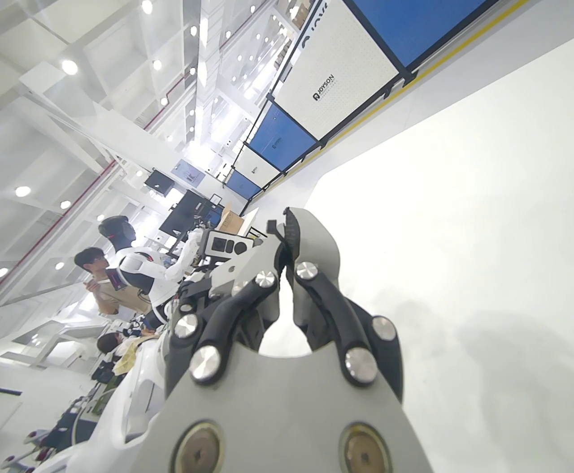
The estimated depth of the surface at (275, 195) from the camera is 389.1 cm.
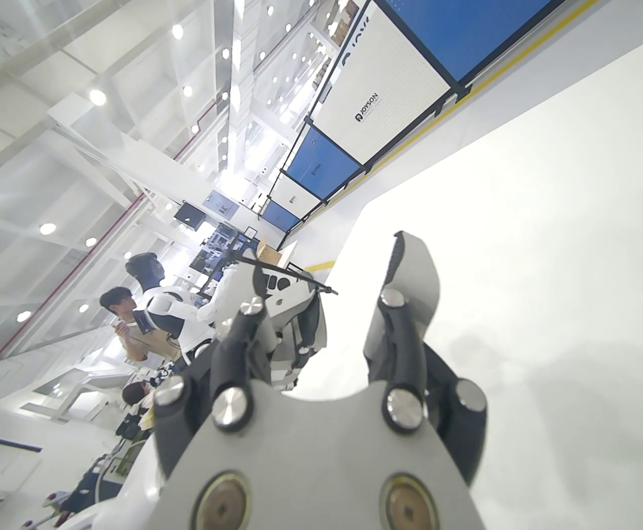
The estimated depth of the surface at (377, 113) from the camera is 242.7 cm.
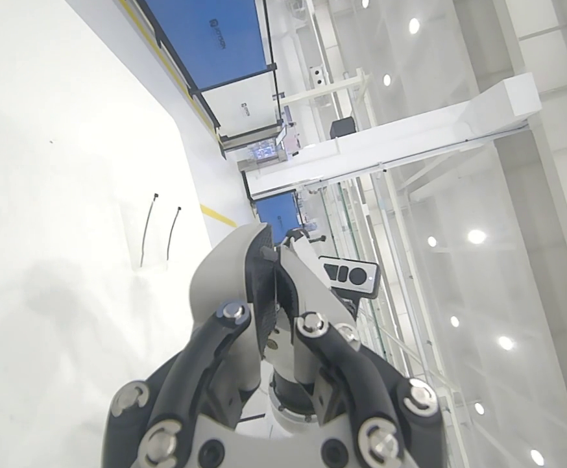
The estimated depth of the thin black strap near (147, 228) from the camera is 46.3 cm.
